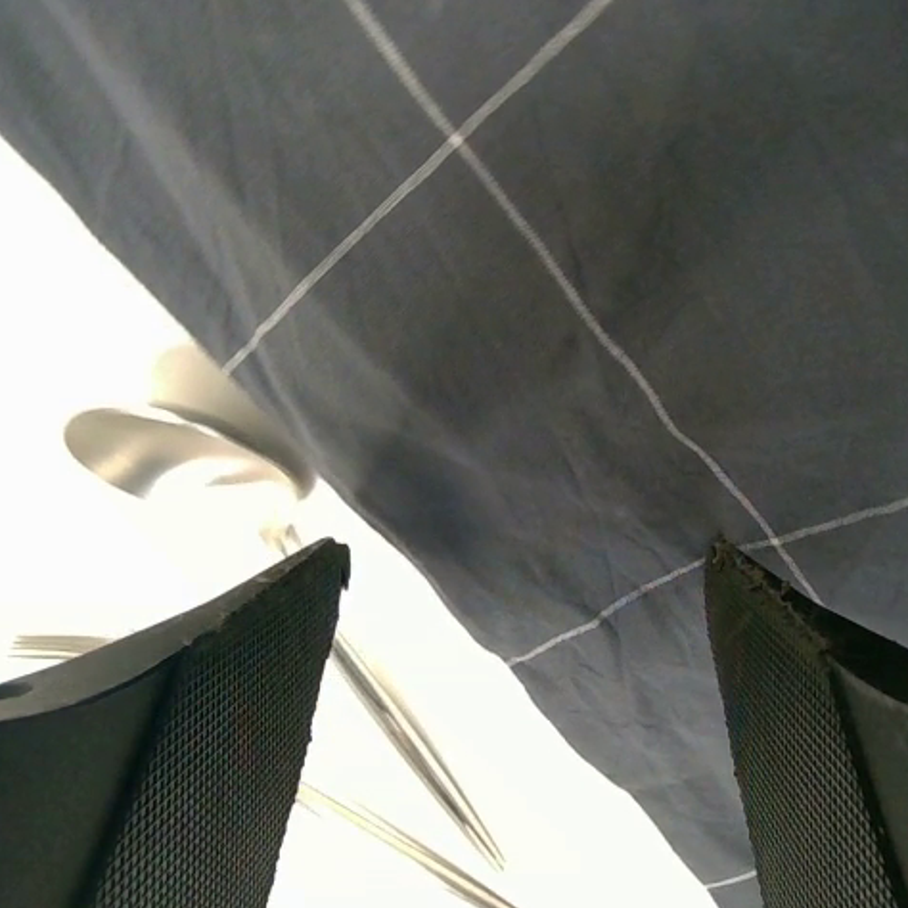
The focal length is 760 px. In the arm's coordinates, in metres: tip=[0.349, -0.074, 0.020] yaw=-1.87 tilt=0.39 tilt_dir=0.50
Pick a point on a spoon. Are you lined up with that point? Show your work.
Spoon: pixel (158, 445)
Spot straight below the gripper: (527, 533)
Gap right in the image ≈ -0.077 m
Gap up in the image ≈ 0.014 m
Image right, in the arm's axes = (cos(yaw), sin(yaw)) = (cos(-1.87), sin(-1.87)) = (-0.295, -0.956)
Image up, in the arm's axes = (-sin(yaw), cos(yaw)) = (0.956, -0.295)
Move = gap right × image right + gap up × image up = -0.077 × (-0.295, -0.956) + 0.014 × (0.956, -0.295) = (0.036, 0.069) m
Goal = tip + move = (0.349, -0.074) + (0.036, 0.069) = (0.385, -0.005) m
Length of the move = √(0.036² + 0.069²) = 0.078 m
Lined up (within 0.02 m)? 0.078 ≥ 0.02, so no
